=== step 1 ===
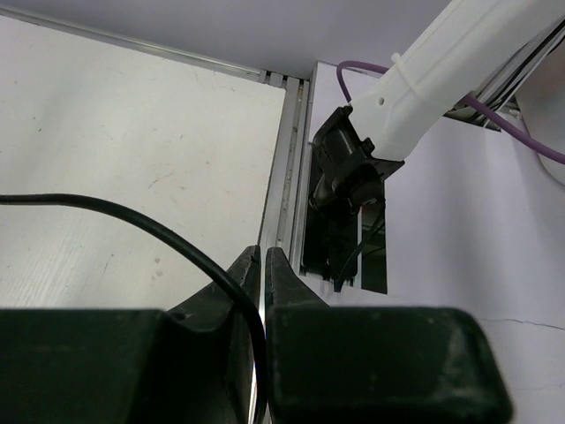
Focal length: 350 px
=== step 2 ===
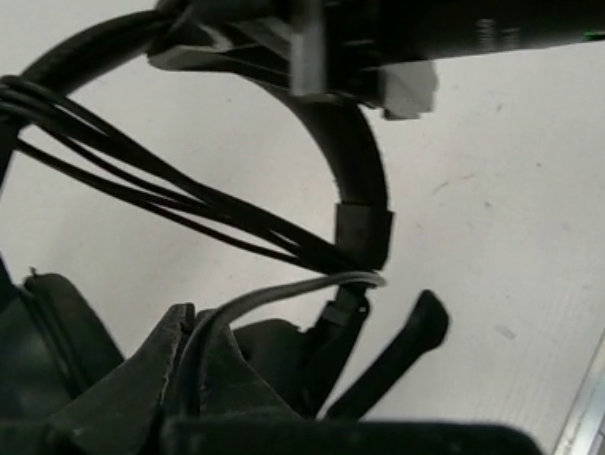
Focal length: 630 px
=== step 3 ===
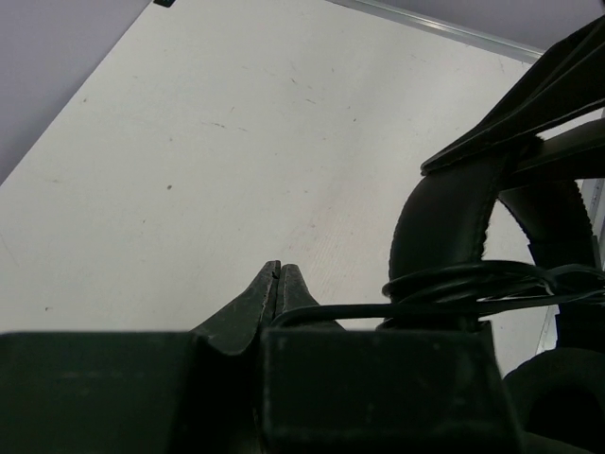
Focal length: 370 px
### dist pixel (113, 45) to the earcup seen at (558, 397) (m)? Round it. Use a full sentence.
distance from pixel (113, 45) to the earcup seen at (558, 397) is roughly 0.69 m

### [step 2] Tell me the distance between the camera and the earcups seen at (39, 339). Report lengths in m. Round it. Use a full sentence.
The camera sees the earcups seen at (39, 339) at a depth of 0.18 m.

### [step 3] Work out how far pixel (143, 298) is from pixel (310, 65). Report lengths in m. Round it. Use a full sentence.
The distance from pixel (143, 298) to pixel (310, 65) is 0.40 m.

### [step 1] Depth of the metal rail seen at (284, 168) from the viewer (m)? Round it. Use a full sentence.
The picture puts the metal rail seen at (284, 168) at a depth of 0.49 m.

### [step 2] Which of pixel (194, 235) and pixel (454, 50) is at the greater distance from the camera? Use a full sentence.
Of pixel (194, 235) and pixel (454, 50), the one with the larger depth is pixel (194, 235).

